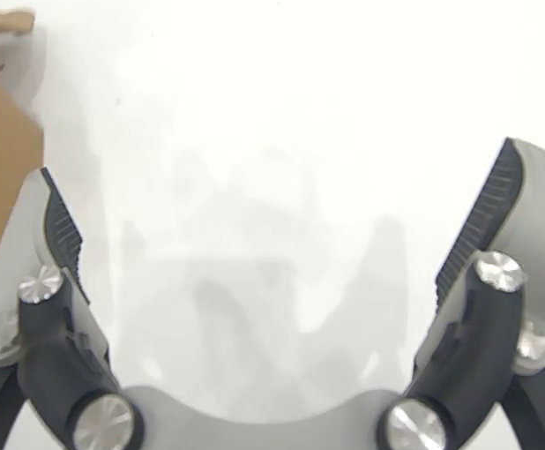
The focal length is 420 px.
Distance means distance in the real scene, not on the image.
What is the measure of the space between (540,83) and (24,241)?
0.856 ft

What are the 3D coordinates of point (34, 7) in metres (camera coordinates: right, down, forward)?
(-0.146, -0.133, 0.235)

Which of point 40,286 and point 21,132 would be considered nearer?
point 40,286

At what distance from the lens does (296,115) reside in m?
0.220

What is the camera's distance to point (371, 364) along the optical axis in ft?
0.617

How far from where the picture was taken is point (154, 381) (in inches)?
7.22

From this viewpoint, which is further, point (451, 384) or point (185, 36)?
point (185, 36)

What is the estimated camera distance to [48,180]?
0.343 ft

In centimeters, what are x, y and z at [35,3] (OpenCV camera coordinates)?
(-14.7, -13.6, 23.5)

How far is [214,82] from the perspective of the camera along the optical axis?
0.224m

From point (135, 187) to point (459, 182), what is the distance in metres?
0.160

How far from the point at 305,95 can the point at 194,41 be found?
0.241 ft

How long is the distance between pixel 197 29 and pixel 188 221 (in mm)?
117

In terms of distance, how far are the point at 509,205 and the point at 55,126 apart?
0.694 feet

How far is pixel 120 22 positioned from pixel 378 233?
18.9 cm

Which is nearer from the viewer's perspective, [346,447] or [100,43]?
[346,447]

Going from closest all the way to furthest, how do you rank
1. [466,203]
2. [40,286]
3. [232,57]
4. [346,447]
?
[346,447], [40,286], [466,203], [232,57]

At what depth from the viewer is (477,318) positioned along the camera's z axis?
74mm

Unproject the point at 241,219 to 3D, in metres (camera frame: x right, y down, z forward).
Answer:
(-0.012, -0.003, 0.203)

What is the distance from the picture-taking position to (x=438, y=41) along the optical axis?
236 mm

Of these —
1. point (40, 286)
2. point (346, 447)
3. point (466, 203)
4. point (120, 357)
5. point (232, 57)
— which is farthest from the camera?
point (232, 57)

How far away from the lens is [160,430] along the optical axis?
0.062 metres

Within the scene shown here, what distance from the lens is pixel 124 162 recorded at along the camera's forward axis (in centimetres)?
20.9
